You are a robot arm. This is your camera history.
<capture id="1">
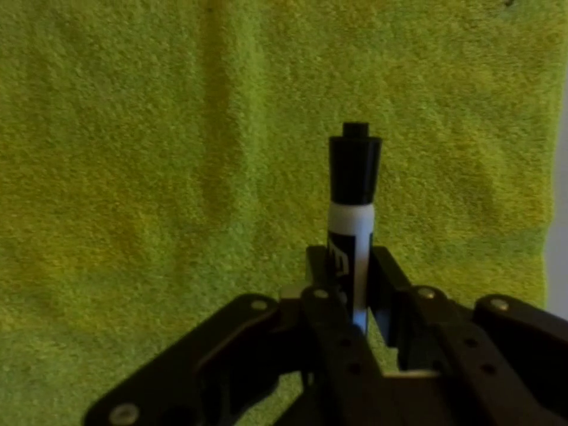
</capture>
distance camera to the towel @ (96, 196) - 225 millimetres
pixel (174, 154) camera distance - 224 millimetres
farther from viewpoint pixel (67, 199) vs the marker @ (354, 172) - Pixel (67, 199)
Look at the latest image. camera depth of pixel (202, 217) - 229 millimetres
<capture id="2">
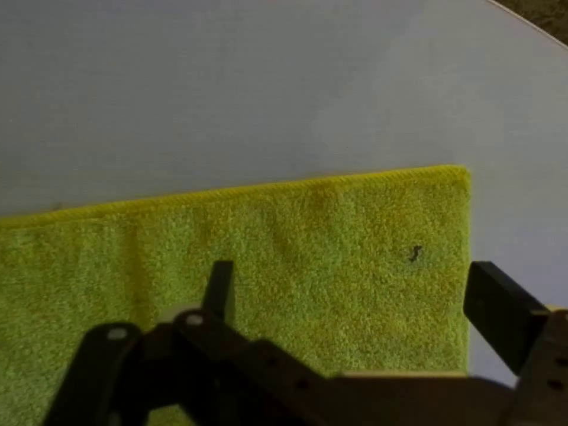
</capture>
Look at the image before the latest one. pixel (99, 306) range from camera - 232 millimetres
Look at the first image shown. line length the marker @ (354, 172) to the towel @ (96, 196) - 145 millimetres
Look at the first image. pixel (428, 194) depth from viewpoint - 234 millimetres
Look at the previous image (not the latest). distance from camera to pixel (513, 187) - 236 millimetres
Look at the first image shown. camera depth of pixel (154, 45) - 216 millimetres
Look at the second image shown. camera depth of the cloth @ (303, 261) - 238 millimetres
